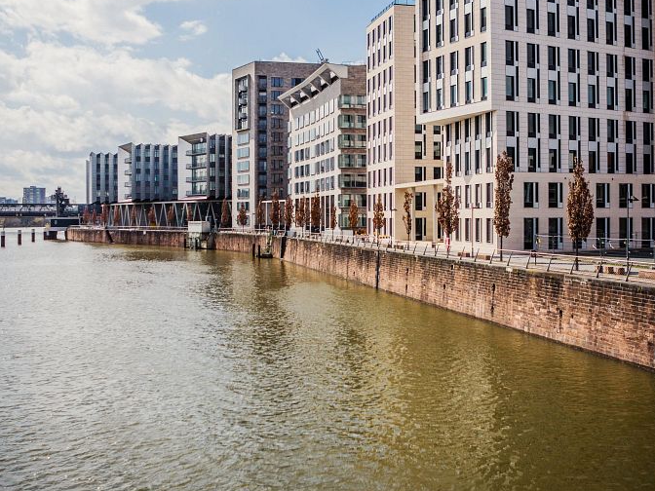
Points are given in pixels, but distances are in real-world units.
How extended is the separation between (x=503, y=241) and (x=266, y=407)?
132 feet

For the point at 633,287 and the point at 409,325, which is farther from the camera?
the point at 409,325

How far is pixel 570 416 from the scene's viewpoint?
2385 cm

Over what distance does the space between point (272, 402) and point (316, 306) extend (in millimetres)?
26411

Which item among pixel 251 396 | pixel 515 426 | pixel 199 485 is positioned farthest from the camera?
pixel 251 396

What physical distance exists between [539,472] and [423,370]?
39.7ft

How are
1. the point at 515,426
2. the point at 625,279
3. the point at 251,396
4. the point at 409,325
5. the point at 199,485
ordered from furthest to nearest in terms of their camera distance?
the point at 409,325
the point at 625,279
the point at 251,396
the point at 515,426
the point at 199,485

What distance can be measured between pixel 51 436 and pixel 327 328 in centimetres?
2188

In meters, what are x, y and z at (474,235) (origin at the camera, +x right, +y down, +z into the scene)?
(15.03, -1.08, 65.89)

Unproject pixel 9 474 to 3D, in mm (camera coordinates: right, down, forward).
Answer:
(-9440, 6788, 20143)

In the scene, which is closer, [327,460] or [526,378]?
[327,460]

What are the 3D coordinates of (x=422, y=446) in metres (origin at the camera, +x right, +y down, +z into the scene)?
(3.14, 6.57, 21.64)

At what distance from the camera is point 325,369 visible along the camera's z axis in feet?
105

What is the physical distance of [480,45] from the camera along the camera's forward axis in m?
64.2

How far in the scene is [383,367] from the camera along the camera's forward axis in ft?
105

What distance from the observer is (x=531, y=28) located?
63886mm

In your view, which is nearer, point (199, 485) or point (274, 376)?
point (199, 485)

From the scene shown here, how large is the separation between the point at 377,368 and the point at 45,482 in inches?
638

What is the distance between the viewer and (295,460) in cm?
2076

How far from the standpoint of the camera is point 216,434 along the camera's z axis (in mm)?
23236

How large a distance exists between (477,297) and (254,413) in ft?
76.6

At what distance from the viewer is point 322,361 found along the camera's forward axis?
111ft

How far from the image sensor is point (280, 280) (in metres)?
74.8
